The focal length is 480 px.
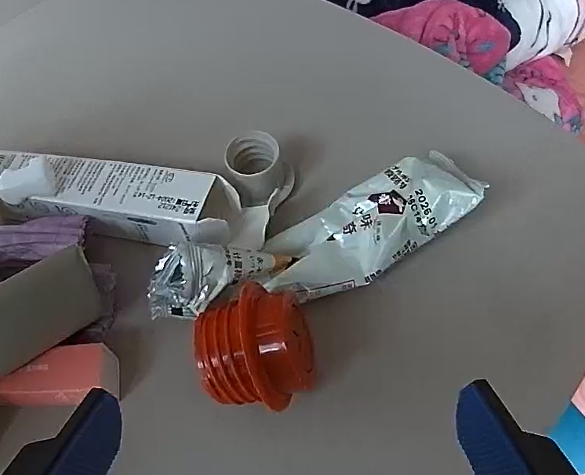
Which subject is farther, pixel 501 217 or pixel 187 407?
pixel 501 217

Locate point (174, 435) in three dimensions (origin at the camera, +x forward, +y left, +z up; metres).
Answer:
(0.166, 0.044, -0.074)

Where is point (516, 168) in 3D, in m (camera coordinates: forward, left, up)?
(0.233, -0.118, 0.037)

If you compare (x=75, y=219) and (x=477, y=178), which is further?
(x=477, y=178)

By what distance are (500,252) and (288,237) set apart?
3.81 inches

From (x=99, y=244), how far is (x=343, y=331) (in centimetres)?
11.8

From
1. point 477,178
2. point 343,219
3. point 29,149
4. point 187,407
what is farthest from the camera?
point 29,149

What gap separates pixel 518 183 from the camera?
0.227 m

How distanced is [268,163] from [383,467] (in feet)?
0.452

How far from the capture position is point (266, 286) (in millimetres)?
183

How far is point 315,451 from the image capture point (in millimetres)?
162

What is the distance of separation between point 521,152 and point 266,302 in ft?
0.561

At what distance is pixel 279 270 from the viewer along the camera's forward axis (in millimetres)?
188

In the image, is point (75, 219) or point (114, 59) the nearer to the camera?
point (75, 219)

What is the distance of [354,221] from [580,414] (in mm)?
937

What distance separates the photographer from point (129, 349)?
185mm

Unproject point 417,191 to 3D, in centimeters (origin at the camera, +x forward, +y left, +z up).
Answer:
(19.1, -5.1, 1.9)

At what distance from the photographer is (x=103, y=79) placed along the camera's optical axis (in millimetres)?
286

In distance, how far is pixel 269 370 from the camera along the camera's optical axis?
150 millimetres

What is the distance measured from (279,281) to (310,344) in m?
0.027

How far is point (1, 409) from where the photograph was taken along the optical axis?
16.9 centimetres

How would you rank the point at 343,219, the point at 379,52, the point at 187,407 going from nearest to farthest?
the point at 187,407 → the point at 343,219 → the point at 379,52

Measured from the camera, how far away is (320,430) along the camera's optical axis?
0.545 ft
